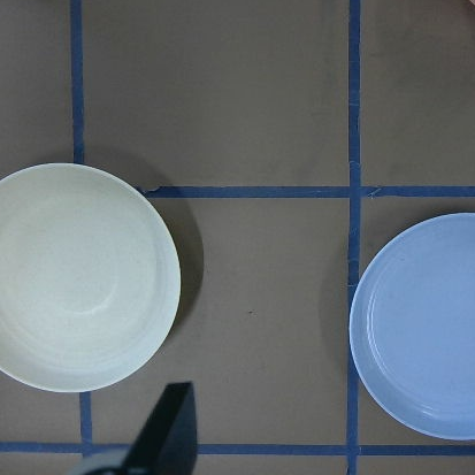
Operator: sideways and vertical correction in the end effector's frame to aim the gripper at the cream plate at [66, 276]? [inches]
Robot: It's 9.3 in left and 1.9 in down in the gripper's frame.
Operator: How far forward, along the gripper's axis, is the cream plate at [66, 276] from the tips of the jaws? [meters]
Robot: 0.316 m more.
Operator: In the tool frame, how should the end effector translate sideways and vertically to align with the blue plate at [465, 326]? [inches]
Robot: The sideways and vertical offset from the gripper's axis to the blue plate at [465, 326] is 4.9 in right and 3.7 in down.
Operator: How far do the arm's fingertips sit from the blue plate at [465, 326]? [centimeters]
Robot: About 35.4 cm.
